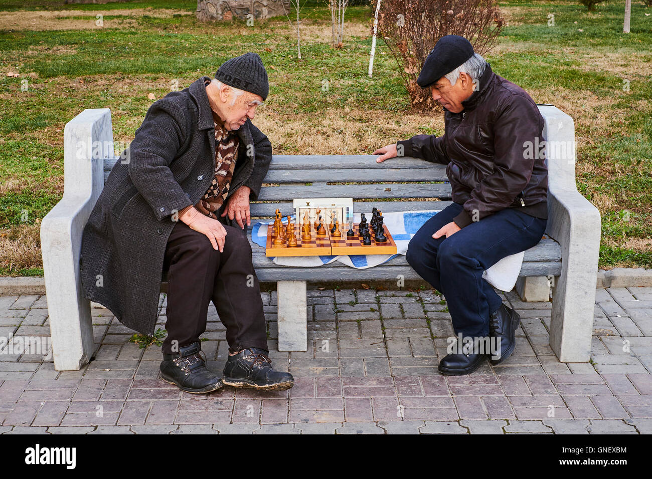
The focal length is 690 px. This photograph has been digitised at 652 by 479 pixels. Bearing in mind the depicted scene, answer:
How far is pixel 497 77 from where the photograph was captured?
3.82 meters

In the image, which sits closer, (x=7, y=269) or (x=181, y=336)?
(x=181, y=336)

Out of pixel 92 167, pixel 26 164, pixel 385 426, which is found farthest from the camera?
pixel 26 164

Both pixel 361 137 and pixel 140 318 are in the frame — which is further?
pixel 361 137

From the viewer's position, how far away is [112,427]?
3289 millimetres

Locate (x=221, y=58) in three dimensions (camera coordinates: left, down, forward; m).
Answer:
(1.93, -3.34, 12.65)

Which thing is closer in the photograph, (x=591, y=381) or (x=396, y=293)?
(x=591, y=381)

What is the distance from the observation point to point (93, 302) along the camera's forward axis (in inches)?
181

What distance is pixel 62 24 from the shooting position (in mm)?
18000

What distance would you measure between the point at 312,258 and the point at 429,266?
65cm

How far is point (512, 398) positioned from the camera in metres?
3.50

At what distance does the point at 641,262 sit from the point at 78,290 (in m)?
3.83

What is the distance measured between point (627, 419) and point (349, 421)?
1346 mm

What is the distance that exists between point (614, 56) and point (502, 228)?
10889 millimetres

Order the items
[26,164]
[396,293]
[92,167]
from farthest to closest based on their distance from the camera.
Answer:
[26,164], [396,293], [92,167]

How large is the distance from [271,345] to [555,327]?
1660 mm

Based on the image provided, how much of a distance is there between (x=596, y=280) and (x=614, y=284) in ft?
3.32

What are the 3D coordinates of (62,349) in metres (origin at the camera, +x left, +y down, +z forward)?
(1.44, 0.61, 3.76)

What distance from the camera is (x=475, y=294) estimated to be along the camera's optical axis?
3697mm

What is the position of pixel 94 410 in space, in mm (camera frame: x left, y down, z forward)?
(1158, 852, 3422)

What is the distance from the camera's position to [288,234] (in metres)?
3.85

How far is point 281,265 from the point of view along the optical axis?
3791mm

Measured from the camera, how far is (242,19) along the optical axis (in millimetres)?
17703
